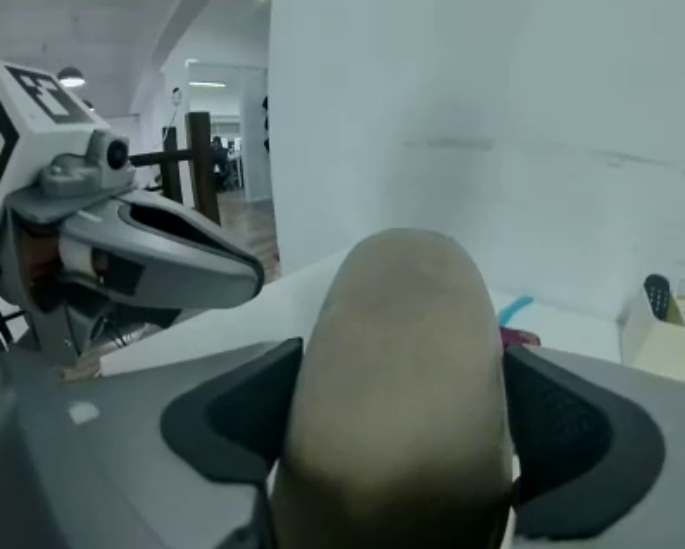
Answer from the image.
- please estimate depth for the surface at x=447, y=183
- 45 cm
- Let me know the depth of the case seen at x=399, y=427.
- 6 cm
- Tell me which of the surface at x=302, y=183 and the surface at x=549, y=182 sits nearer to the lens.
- the surface at x=549, y=182
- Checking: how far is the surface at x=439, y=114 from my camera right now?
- 41 cm
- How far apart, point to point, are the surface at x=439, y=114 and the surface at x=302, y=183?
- 48 cm
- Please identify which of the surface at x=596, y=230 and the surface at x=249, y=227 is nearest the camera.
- the surface at x=596, y=230
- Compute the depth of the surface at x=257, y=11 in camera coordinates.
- 278 cm
